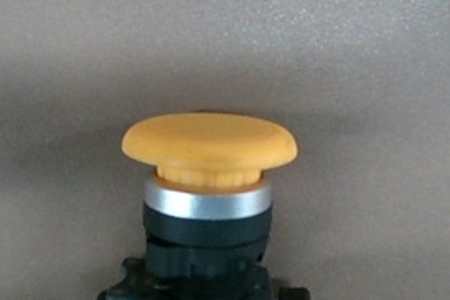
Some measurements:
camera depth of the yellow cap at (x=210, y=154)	0.139 m.
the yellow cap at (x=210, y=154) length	0.039 m.
